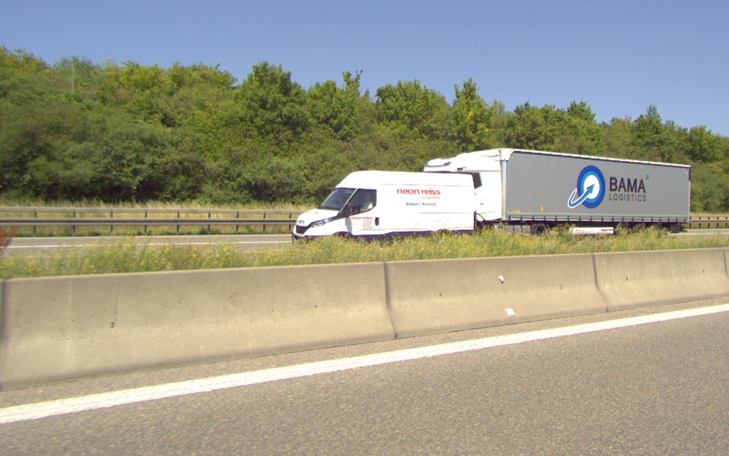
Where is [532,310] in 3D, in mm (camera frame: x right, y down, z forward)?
(2210, 1034, 6671)

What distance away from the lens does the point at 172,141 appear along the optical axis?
34132mm

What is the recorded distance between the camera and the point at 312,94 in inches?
1829

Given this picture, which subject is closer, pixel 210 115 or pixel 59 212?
pixel 59 212

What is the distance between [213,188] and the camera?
32687 millimetres

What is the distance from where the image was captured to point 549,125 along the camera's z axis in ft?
175

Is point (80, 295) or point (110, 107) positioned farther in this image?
point (110, 107)

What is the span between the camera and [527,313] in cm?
655

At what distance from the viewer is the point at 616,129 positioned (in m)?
66.5

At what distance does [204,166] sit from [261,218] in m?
10.8

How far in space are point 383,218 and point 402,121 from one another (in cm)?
3362

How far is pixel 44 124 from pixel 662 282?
33311mm

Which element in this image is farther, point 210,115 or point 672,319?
point 210,115

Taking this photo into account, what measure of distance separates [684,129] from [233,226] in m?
69.4

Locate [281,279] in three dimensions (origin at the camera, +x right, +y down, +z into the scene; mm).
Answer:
(-843, 507, 5382)

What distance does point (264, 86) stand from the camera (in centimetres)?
3989

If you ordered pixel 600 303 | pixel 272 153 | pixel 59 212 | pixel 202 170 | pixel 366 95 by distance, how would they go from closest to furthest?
pixel 600 303, pixel 59 212, pixel 202 170, pixel 272 153, pixel 366 95

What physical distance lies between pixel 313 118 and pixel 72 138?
58.3ft

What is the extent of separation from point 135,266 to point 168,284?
423 mm

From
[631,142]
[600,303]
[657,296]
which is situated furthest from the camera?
[631,142]

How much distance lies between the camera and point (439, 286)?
6.25 meters

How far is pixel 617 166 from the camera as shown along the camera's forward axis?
1002 inches

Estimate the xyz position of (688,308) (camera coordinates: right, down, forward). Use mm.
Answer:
(4674, 1125, 7194)
